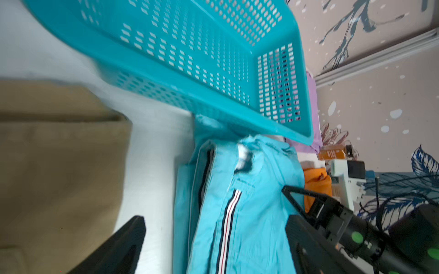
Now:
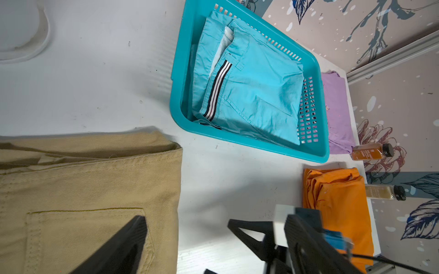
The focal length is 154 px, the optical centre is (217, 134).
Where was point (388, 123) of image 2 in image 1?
[345, 127]
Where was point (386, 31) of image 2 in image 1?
[351, 41]
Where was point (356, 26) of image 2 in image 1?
[330, 29]
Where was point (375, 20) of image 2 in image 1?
[346, 27]
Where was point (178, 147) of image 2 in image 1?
[124, 119]
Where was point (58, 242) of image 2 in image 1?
out of view
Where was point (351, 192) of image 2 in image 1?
[323, 192]
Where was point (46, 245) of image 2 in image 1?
out of view
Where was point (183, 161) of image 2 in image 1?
[133, 148]
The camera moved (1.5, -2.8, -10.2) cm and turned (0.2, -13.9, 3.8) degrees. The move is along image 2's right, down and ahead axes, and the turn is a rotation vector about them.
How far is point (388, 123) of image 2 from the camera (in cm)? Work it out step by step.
Match in image 1: (345, 127)
Lens distortion: small
Corrected for the turn = (345, 127) rotated by (-0.2, 13.9, -3.8) degrees = (425, 113)
Parallax in x = 425 - 388 = 37 px
Pixels from centre = 425 - 217 = 208 px
Depth = (focal length · move right - pixels from centre · move ahead) / parallax = (154 · 1.5 - 208 · (-10.2)) / 37 = (231 - (-2121.6)) / 37 = 2352.6 / 37 = 63.6 cm
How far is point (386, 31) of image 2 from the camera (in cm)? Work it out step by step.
Match in image 1: (351, 41)
Lens distortion: small, but non-square pixels can throw off triangulation
Estimated depth ≈ 57.9 cm
